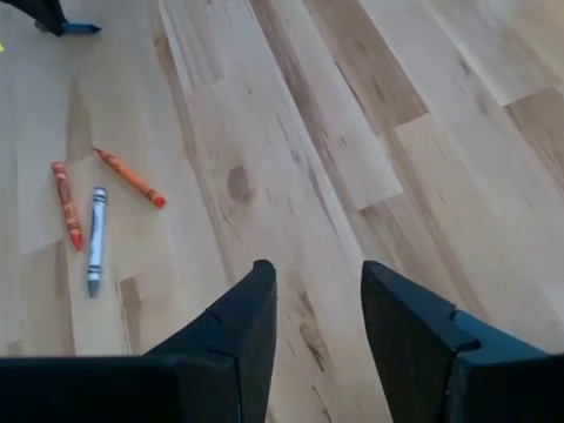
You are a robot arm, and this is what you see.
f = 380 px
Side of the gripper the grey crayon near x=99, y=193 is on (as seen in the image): left
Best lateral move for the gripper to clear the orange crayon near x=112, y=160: right.
